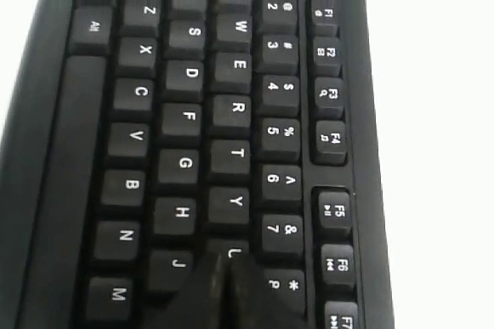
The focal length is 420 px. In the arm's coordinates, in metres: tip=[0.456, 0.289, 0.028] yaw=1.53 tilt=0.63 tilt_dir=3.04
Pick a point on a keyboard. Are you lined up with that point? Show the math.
Keyboard: pixel (179, 131)
Where the gripper would land if lowered vertically: (222, 304)
Gap right in the picture: about -0.017 m
Gap up in the picture: about 0.062 m
Picture right, in the arm's axes = (cos(yaw), sin(yaw)) = (cos(1.53), sin(1.53)) = (0.041, 0.999)
Picture up, in the arm's axes = (-sin(yaw), cos(yaw)) = (-0.999, 0.041)
Move = gap right * picture right + gap up * picture up = -0.017 * (0.041, 0.999) + 0.062 * (-0.999, 0.041) = (-0.063, -0.014) m
Target = tip + move = (0.456, 0.289) + (-0.063, -0.014) = (0.393, 0.275) m
Length of the move = sqrt((-0.063)^2 + (-0.014)^2) = 0.065 m
Lined up (within 0.02 m)? 0.065 >= 0.02, so no
